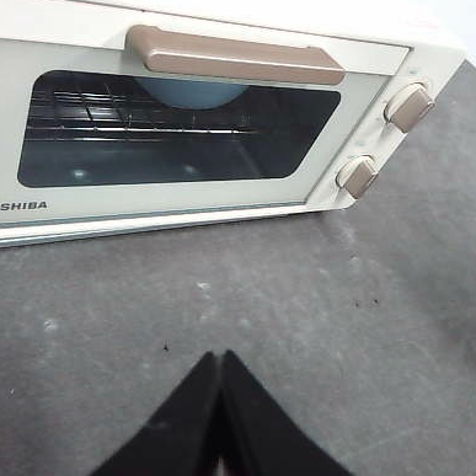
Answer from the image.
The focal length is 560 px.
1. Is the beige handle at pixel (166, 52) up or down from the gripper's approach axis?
up
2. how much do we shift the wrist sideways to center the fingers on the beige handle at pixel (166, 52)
left by 28 millimeters
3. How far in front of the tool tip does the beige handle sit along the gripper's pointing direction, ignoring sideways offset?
184 millimeters
